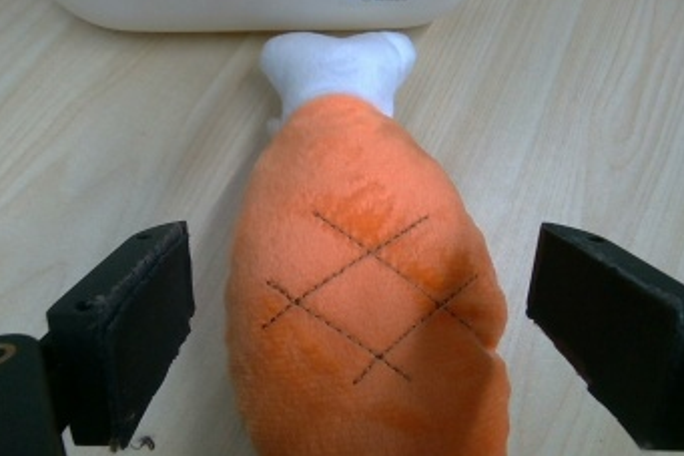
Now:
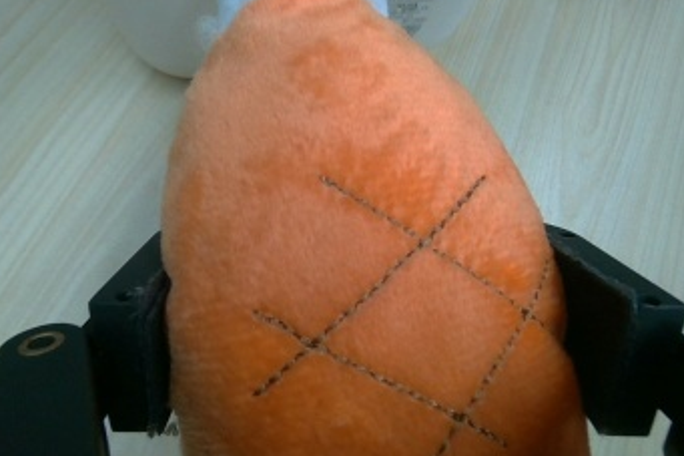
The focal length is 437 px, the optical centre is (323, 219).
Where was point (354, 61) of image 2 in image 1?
moved
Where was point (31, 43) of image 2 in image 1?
out of view
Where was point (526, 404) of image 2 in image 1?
moved
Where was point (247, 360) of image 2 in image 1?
moved
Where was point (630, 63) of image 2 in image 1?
[674, 59]
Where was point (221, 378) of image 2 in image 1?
moved
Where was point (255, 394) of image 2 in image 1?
moved
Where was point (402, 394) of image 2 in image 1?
moved
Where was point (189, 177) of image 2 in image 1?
moved
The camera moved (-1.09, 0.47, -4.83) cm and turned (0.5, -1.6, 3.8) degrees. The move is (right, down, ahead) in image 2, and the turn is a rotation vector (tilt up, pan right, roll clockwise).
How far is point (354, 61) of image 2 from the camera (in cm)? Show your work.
In image 1: it moved, so can't triangulate
Depth ≈ 7.1 cm
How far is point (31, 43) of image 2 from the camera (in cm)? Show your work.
In image 1: out of view, so can't triangulate
Depth ≈ 22.1 cm
